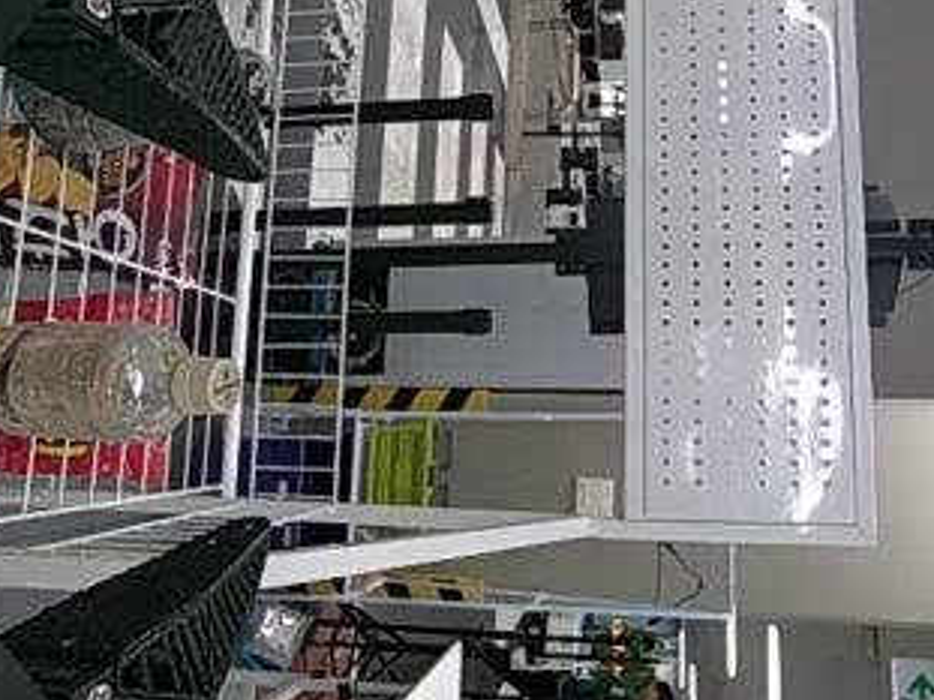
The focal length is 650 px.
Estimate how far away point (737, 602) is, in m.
2.031
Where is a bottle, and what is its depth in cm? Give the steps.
Position in the image: (91, 383)
Edge pixels: (112, 325), (112, 443)
Size in the image = 443 - 325 = 118 px
True size ≈ 6.0 cm
Distance from the camera = focal length · true size / size in the image = 650 · 6.0 / 118 = 33.1 cm
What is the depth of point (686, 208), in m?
0.541
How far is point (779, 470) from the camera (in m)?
0.507
